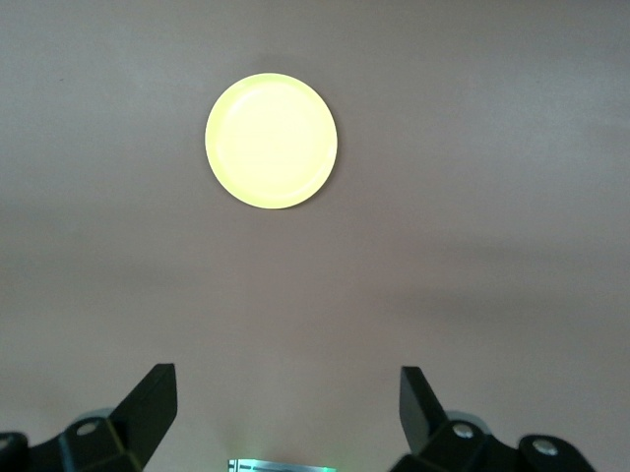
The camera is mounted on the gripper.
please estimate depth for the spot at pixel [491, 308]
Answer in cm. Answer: 59.9 cm.
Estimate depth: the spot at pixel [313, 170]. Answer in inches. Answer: The depth is 21.8 in.
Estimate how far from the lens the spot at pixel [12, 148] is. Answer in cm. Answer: I'd estimate 56.6 cm.
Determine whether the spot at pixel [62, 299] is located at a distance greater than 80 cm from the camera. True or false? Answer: False.
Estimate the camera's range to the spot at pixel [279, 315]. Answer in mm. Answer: The spot at pixel [279, 315] sits about 614 mm away.
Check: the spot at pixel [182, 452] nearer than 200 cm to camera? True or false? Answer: True.
